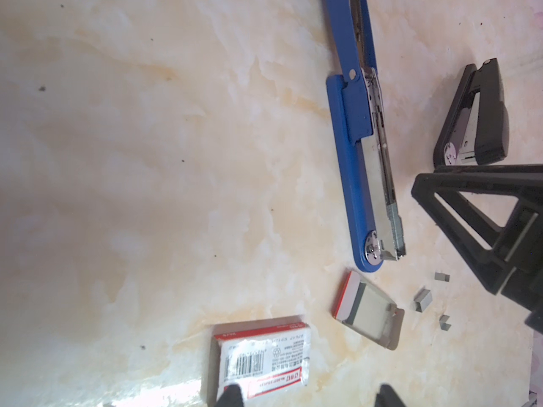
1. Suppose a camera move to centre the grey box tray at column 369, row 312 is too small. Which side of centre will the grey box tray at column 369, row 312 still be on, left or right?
right
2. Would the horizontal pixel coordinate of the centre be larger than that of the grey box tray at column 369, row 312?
no
